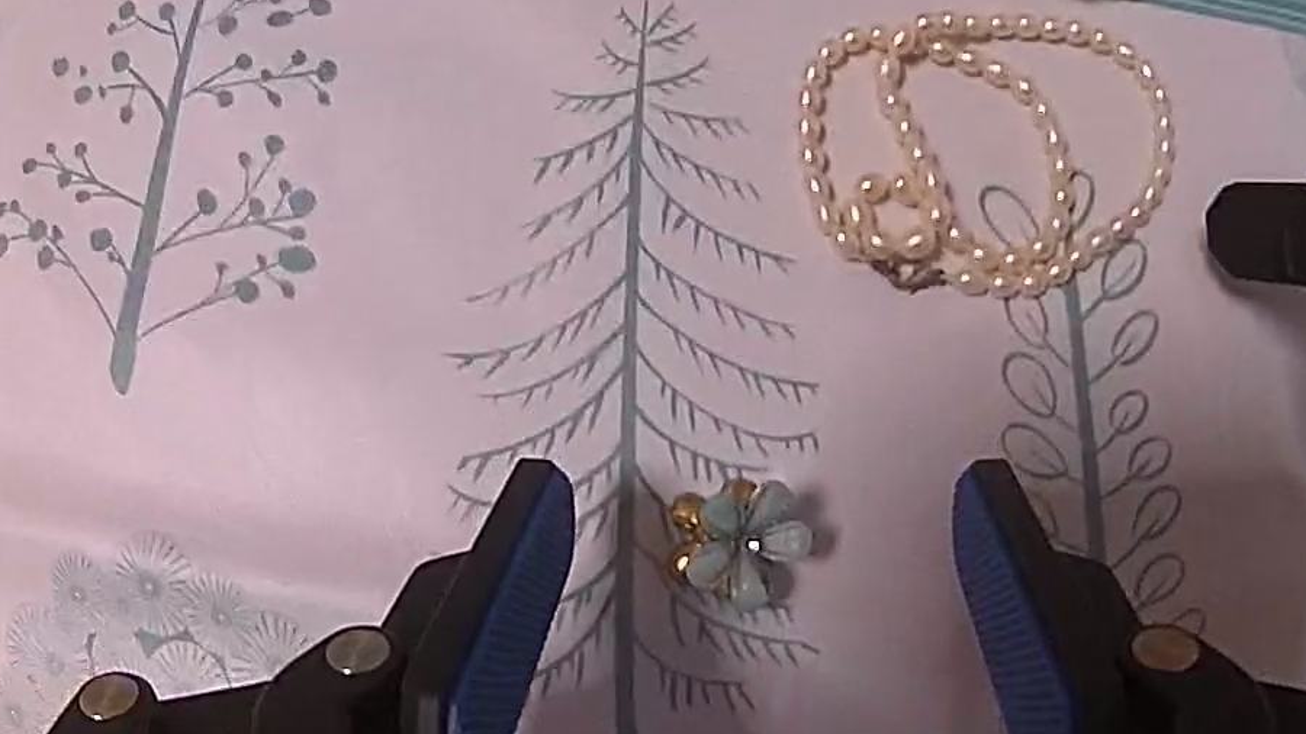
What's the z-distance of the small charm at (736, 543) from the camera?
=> ~14.4 centimetres
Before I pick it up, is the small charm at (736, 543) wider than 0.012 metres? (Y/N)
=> Y
